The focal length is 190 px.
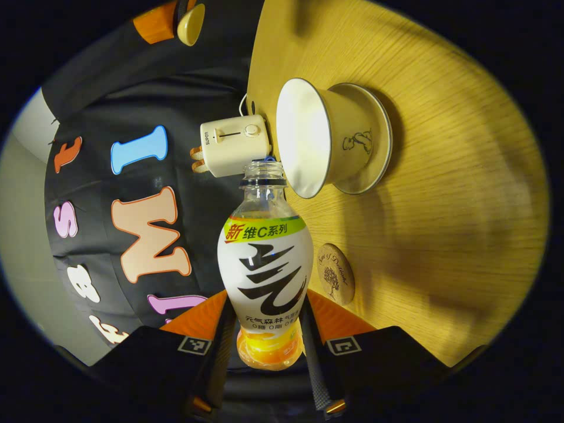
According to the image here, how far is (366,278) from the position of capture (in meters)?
0.156

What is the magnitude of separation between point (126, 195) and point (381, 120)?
2.687 feet

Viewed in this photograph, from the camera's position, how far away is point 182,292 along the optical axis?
580 mm

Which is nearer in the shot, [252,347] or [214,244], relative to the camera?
[252,347]

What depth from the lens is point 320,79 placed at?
14.8cm

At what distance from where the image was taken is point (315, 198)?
0.793 feet

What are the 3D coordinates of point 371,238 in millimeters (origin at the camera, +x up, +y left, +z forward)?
(-25, -75, 144)

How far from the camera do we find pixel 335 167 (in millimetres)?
92

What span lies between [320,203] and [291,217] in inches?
5.39

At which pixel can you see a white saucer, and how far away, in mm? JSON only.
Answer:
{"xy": [378, 147], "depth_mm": 92}

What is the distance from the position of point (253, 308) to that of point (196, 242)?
59.3 centimetres

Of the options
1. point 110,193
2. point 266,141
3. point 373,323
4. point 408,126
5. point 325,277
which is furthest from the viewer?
point 110,193

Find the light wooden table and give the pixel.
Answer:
(452,205)

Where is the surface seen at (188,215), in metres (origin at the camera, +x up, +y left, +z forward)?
(-0.017, 0.330, 0.604)

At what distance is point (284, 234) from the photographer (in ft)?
0.299

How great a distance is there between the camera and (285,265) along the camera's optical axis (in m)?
0.088

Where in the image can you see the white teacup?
(319,138)

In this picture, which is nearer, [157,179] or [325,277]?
[325,277]

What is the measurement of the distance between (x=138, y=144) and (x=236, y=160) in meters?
0.544

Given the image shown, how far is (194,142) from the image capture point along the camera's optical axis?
2.010 ft
